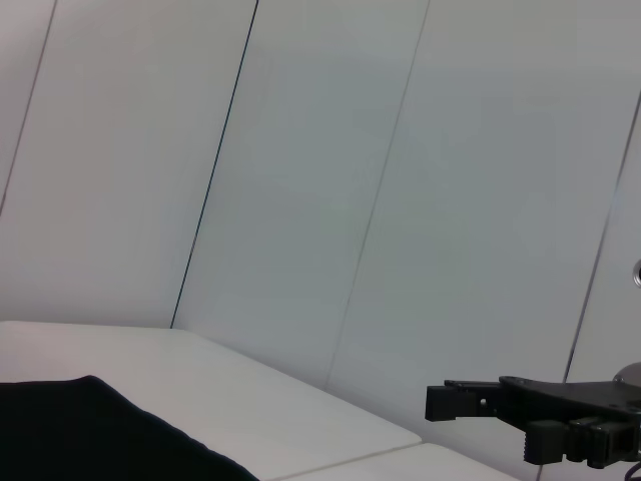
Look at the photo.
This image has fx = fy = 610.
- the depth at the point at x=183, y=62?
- roughly 114.8 cm
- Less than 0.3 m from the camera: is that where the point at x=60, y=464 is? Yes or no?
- no
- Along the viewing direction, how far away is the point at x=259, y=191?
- roughly 118.3 cm
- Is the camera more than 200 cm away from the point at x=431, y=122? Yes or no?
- no
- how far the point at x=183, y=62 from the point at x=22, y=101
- roughly 31.1 cm
